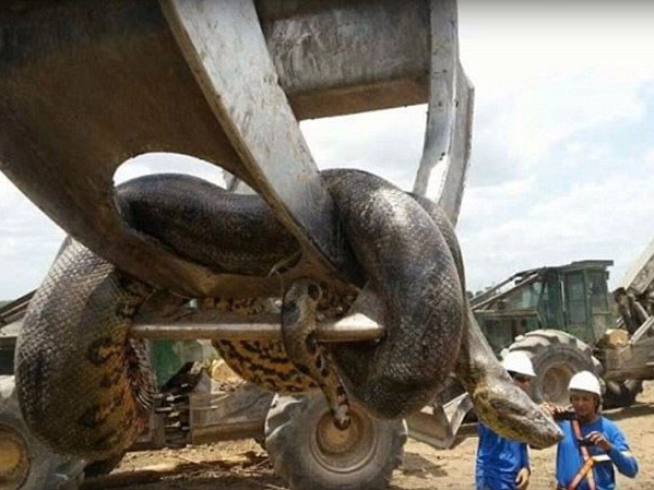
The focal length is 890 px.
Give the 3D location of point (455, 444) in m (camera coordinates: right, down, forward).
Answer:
(1.75, 2.71, 12.05)

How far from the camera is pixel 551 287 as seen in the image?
1467 centimetres

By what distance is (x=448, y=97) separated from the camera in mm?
2162

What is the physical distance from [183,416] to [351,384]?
7.90 m

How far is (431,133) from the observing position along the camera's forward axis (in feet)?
7.17

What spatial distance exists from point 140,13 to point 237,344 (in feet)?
3.79

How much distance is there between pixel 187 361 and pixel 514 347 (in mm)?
4472

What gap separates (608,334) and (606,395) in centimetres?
114

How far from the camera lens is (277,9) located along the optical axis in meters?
2.11

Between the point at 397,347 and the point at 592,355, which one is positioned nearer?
the point at 397,347

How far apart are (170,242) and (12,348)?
8765mm

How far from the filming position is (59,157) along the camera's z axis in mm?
1803

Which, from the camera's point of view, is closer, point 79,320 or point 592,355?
point 79,320

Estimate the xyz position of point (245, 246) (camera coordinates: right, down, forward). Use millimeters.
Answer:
(-182, 2, 1974)

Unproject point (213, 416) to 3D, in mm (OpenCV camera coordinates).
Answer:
(-1187, 1792, 9314)

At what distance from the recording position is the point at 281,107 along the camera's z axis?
1607 millimetres

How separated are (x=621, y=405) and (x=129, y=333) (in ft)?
45.4

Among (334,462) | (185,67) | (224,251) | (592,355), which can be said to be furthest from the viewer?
(592,355)

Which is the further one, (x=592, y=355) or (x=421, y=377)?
(x=592, y=355)

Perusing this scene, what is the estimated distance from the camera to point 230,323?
1848 millimetres

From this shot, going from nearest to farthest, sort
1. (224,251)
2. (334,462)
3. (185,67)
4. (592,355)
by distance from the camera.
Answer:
(185,67), (224,251), (334,462), (592,355)

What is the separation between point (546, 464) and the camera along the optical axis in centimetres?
1068

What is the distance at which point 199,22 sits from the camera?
4.61ft
